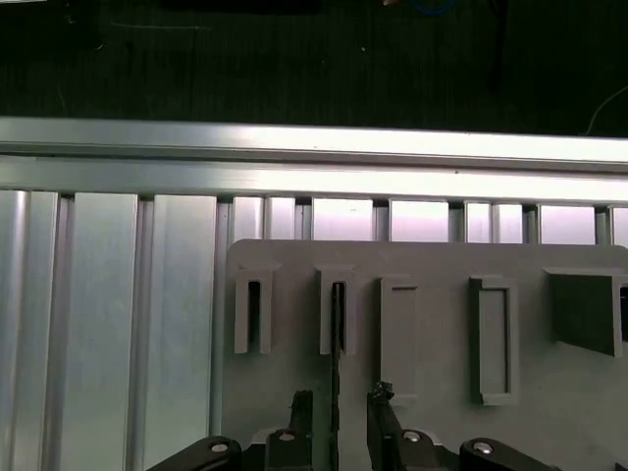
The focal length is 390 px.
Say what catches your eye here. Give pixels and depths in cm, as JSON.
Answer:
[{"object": "thin ram", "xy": [336, 334], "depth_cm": 16.7}, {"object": "gray holder", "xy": [432, 265], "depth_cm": 19.3}]

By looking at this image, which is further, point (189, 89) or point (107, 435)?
point (189, 89)

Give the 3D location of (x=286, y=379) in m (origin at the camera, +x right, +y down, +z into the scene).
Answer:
(-0.013, 0.067, 0.187)

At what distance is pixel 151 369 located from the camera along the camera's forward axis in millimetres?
190

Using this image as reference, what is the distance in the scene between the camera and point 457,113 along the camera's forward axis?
104.6cm

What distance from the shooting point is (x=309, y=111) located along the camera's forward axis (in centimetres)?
102.5

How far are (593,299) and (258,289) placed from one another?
0.478 ft

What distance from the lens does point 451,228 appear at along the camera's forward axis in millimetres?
203

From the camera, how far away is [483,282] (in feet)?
0.60

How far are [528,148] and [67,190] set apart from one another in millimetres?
239

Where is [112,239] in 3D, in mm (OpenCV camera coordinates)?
(-100, 0, 193)

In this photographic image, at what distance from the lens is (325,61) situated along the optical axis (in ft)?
3.40

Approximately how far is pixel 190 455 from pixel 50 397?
12.9 centimetres

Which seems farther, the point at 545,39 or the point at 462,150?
the point at 545,39

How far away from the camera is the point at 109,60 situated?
1.01 m

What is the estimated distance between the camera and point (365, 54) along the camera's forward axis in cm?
104.5

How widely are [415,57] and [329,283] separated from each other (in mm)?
1059

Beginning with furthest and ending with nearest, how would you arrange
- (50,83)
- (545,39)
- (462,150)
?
(545,39), (50,83), (462,150)
